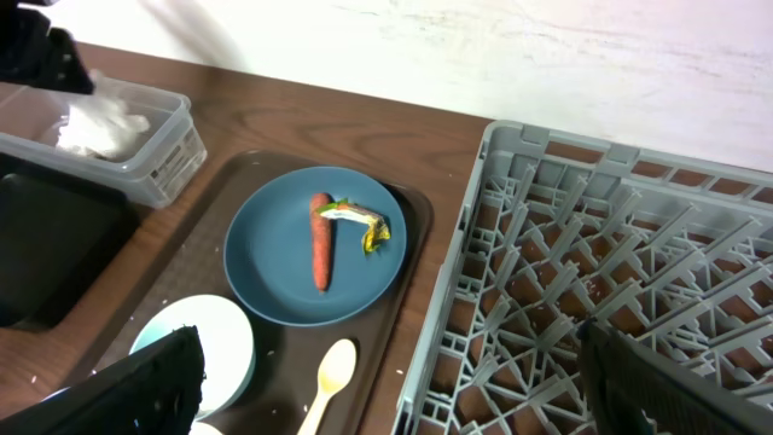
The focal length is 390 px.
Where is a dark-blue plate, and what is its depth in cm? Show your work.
Location: (267, 251)
Edges: (225, 246), (405, 246)
Apparent size = 405 - 225 = 180 px
Real size ≈ 20.3 cm
Distance = focal length * real size / apparent size = 390 * 20.3 / 180 = 44.0 cm
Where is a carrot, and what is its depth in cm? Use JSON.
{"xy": [320, 199], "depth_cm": 48.8}
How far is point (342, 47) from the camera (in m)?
0.58
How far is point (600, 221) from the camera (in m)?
0.47
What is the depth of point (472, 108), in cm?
59.4
